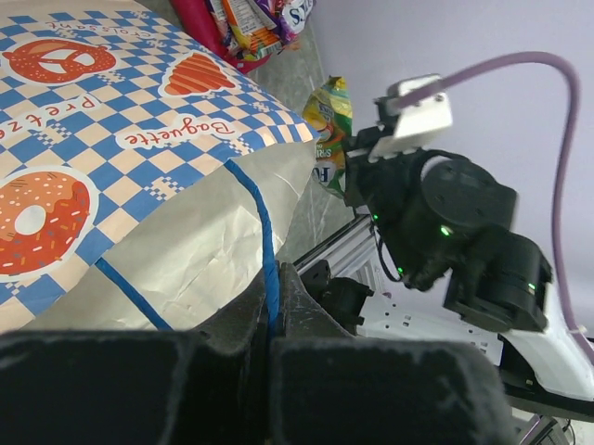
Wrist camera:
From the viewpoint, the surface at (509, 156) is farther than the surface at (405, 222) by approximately 32.2 centimetres.
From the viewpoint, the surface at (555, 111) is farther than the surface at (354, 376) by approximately 52.7 centimetres.
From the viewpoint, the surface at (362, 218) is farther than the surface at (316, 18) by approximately 11.7 centimetres.
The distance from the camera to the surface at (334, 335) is 7.7 centimetres.
